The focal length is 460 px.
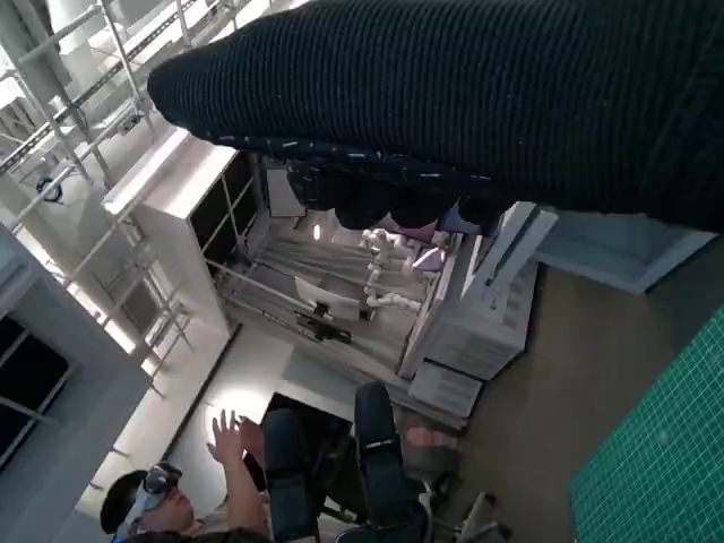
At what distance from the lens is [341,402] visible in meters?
4.182

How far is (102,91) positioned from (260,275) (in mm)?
2343

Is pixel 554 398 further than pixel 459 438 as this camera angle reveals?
No

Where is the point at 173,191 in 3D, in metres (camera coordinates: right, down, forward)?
(-1.249, -0.521, 3.030)

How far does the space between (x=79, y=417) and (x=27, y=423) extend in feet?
0.939

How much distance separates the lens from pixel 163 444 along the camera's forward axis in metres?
3.889

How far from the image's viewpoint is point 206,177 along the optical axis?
122.81 inches

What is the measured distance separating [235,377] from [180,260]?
1360mm

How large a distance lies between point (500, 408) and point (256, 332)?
2414 millimetres

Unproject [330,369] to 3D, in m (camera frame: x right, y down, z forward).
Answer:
(-0.283, 0.945, 4.325)

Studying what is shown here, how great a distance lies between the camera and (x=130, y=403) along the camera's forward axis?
3333mm

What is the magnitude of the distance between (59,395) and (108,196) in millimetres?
1474

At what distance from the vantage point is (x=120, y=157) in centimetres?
272.9

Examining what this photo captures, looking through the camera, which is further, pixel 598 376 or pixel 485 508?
pixel 485 508

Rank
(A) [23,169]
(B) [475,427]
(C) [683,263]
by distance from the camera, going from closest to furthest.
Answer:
(C) [683,263] → (A) [23,169] → (B) [475,427]

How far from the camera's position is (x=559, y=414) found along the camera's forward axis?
224.6 centimetres

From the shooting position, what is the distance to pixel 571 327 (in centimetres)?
250.5

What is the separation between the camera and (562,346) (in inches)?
99.42

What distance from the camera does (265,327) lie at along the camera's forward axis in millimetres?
4295

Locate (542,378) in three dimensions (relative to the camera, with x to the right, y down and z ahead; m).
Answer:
(1.053, 0.629, 2.630)

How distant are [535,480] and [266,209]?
3.775m

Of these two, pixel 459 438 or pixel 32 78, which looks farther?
pixel 459 438

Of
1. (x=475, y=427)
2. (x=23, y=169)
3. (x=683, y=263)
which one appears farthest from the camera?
(x=475, y=427)
